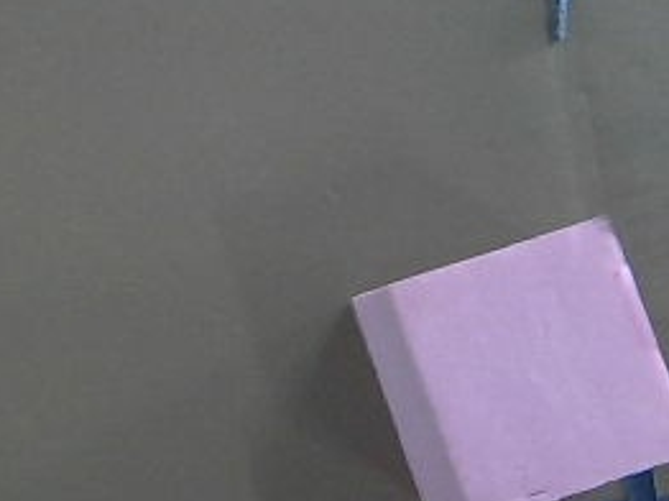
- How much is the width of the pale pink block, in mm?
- 70 millimeters
